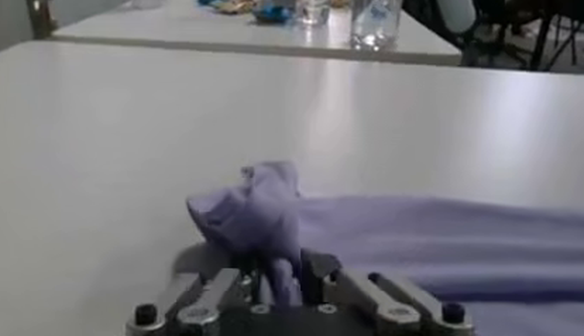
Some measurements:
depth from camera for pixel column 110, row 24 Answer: 73.5 cm.
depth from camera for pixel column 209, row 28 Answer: 73.4 cm.
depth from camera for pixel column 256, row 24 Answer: 78.1 cm.
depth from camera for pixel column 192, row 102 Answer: 44.9 cm.
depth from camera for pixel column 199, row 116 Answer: 41.8 cm.
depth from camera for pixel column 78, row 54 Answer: 56.8 cm.
